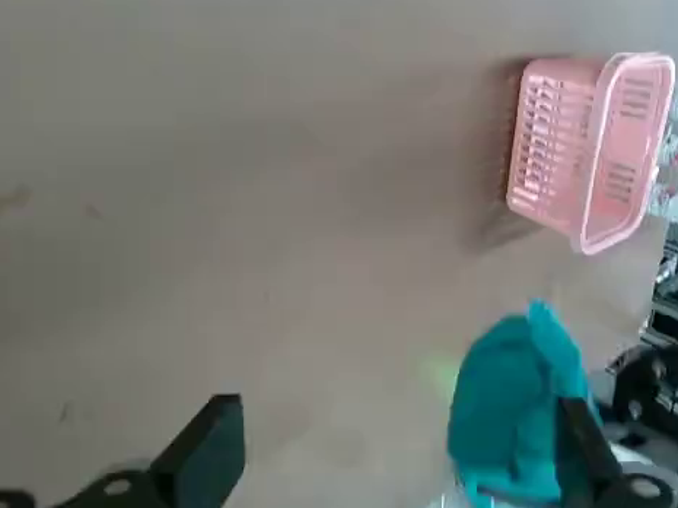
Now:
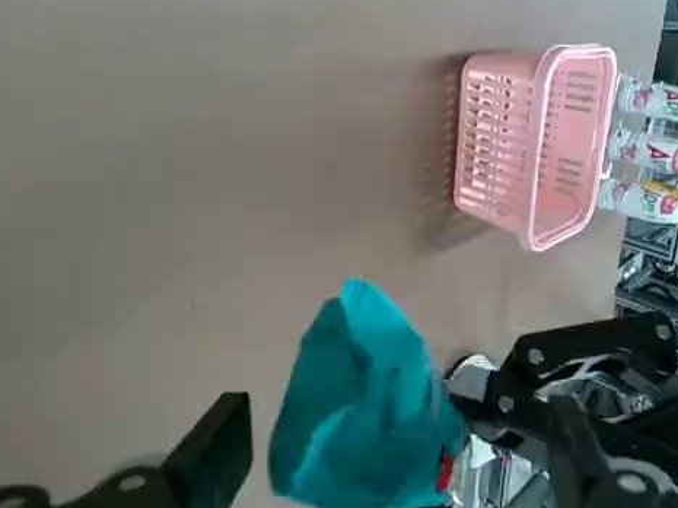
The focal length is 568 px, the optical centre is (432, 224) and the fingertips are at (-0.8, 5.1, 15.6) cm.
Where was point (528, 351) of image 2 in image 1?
[651, 361]
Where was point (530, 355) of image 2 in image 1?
[653, 365]
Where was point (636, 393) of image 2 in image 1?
out of view
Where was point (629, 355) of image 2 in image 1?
out of view
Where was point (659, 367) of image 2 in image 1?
out of view
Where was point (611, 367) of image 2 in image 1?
out of view
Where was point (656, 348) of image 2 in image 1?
out of view
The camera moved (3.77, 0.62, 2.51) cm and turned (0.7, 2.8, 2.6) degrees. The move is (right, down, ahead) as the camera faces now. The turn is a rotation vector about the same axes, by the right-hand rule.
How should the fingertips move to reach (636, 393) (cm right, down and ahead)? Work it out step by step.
Same point in image 1: out of view, so can't triangulate
Depth ≈ 19.5 cm
Right of the camera = (x − centre x) × depth ÷ focal length = (636 − 432) × 19.5 ÷ 568 = 7.0 cm
Down from the camera = (y − centre y) × depth ÷ focal length = (393 − 224) × 19.5 ÷ 568 = 5.8 cm
From the fingertips = (right, down, depth) − fingertips = (7.0, 5.8, 19.5) − (-0.8, 5.1, 15.6) = (7.8, 0.7, 3.9) cm
Would the fingertips close on that exact spot? no
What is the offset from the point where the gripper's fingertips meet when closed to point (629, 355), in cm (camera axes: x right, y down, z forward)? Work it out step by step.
Same point in image 1: out of view, so can't triangulate
Depth ≈ 19.5 cm
Right of the camera = (x − centre x) × depth ÷ focal length = (629 − 432) × 19.5 ÷ 568 = 6.8 cm
Down from the camera = (y − centre y) × depth ÷ focal length = (355 − 224) × 19.5 ÷ 568 = 4.5 cm
From the fingertips = (right, down, depth) − fingertips = (6.8, 4.5, 19.5) − (-0.8, 5.1, 15.6) = (7.6, -0.6, 3.9) cm
Would the fingertips close on that exact spot? no
